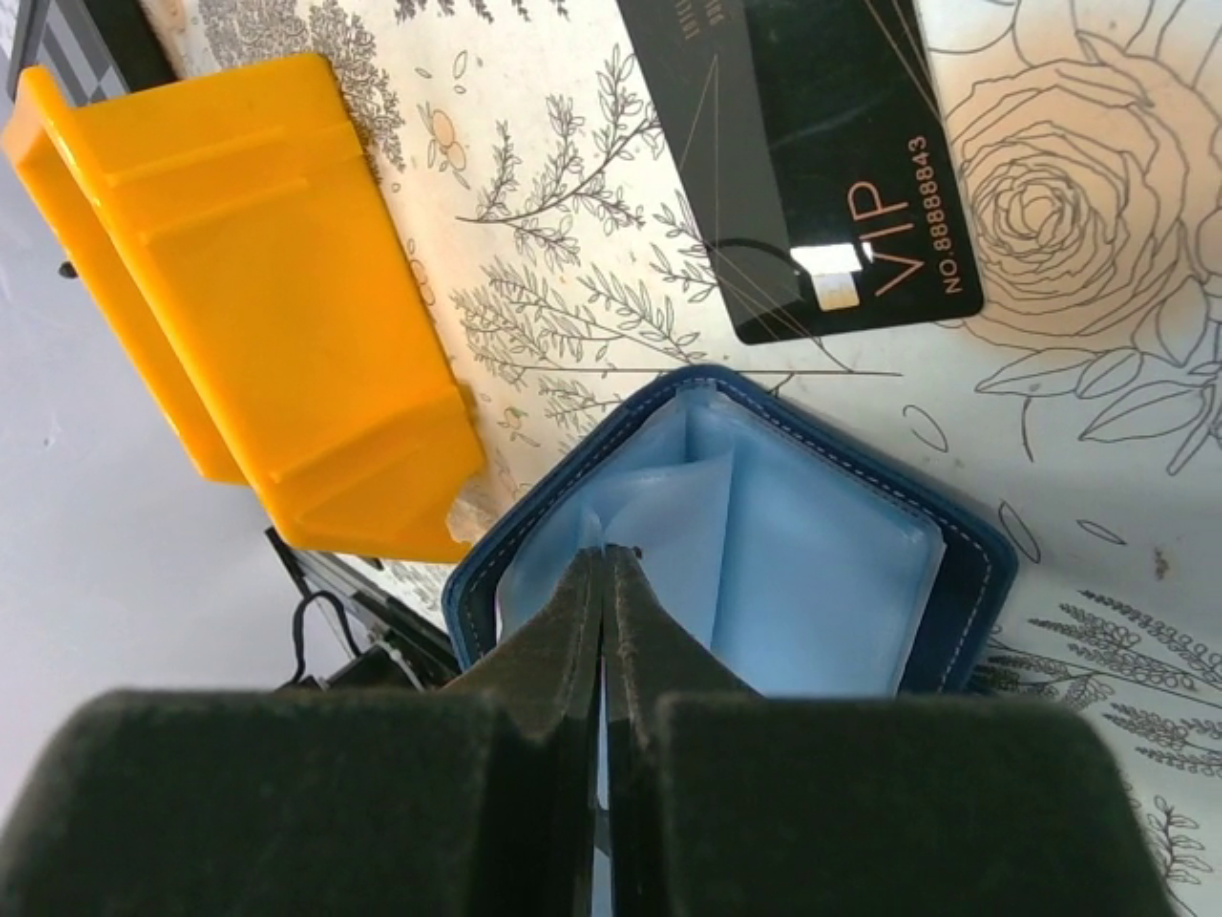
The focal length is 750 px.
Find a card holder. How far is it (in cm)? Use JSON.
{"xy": [825, 574], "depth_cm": 16.5}
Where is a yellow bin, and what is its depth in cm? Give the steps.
Location: (214, 209)
Edges: (158, 88), (348, 551)
Size in pixels = sqrt((348 - 158)^2 + (551 - 88)^2) = 500 px
True size: about 14.2 cm
Depth = focal length * true size / size in pixels = 750 * 14.2 / 500 = 21.3 cm
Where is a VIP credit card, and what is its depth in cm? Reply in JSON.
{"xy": [799, 115], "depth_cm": 12.4}
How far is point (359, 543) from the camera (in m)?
0.250
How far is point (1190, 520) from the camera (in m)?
0.111
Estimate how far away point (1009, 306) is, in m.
0.115
